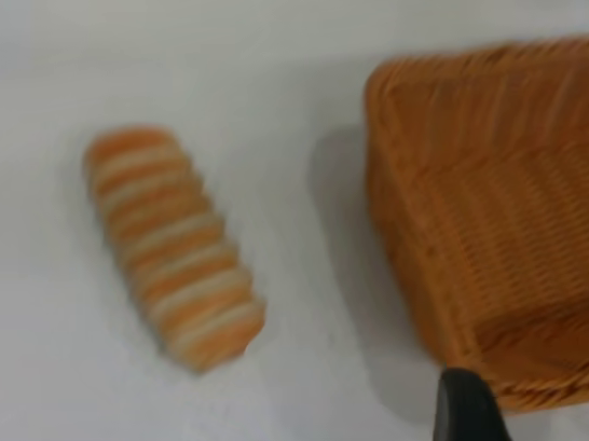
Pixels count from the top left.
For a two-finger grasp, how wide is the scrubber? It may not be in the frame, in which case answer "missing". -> missing
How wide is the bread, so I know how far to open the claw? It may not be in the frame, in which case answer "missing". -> about 6.1 centimeters
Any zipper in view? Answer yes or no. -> no
